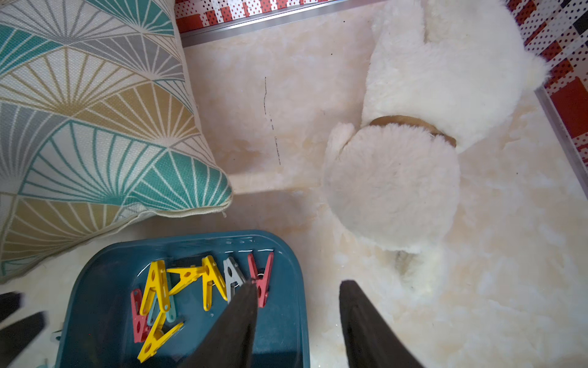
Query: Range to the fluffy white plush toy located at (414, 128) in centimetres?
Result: 17.5
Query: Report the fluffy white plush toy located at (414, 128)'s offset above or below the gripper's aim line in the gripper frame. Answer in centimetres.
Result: up by 4.7
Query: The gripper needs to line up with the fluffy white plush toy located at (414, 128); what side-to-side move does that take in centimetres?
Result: right by 9.9
